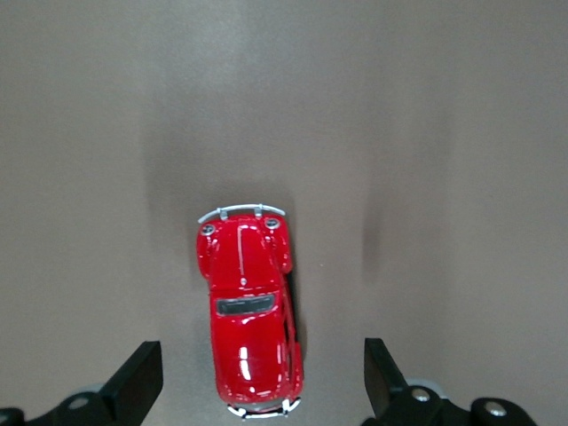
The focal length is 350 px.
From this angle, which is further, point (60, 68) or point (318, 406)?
point (318, 406)

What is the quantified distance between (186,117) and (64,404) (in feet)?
0.421

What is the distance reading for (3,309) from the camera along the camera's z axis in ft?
0.607

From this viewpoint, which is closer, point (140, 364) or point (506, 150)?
point (140, 364)

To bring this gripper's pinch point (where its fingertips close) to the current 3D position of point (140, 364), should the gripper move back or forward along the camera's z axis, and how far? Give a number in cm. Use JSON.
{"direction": "back", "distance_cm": 3.4}

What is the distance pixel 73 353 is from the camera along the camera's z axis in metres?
0.190

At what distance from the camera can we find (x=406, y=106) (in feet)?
0.571

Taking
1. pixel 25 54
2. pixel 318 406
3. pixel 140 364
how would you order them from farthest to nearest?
pixel 318 406 > pixel 25 54 > pixel 140 364

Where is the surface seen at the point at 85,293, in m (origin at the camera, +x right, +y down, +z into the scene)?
(-0.109, 0.041, 0.185)

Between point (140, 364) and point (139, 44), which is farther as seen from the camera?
point (139, 44)

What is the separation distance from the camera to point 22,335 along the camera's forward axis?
188mm

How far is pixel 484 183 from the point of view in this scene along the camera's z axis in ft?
0.593

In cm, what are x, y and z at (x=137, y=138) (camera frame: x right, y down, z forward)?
(-7.6, -4.0, 17.3)

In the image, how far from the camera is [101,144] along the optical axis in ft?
0.569

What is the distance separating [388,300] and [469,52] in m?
0.134

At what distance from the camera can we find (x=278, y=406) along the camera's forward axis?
17.9cm

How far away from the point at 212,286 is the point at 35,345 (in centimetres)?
11.6

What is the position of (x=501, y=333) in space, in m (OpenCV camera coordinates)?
(0.122, 0.066, 0.194)

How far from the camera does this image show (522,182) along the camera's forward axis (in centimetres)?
18.1

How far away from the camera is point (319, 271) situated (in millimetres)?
187

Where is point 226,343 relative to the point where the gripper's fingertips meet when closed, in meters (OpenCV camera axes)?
(-0.017, -0.004, -0.006)

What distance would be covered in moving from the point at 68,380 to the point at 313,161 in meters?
0.183

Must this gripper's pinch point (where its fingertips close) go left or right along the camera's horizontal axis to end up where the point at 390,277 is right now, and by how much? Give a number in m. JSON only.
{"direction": "right", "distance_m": 0.067}

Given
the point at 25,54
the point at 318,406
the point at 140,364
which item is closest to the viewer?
the point at 140,364

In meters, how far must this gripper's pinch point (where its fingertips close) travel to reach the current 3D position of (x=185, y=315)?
0.052

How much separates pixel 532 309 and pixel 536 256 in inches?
1.20

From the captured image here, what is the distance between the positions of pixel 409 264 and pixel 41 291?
7.87 inches
